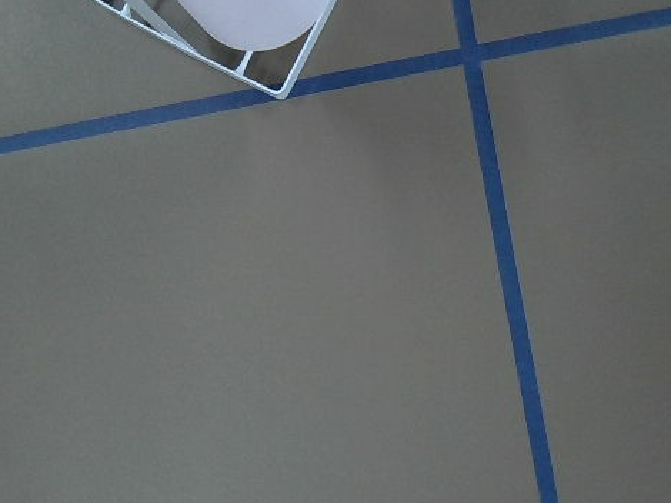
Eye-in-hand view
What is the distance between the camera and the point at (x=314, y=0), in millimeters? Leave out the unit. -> 289
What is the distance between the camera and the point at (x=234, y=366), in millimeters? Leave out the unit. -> 397
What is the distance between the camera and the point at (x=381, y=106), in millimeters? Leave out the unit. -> 386
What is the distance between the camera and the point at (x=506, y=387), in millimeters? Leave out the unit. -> 380
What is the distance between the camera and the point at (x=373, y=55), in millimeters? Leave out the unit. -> 386
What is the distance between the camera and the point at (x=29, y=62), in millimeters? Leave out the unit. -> 409
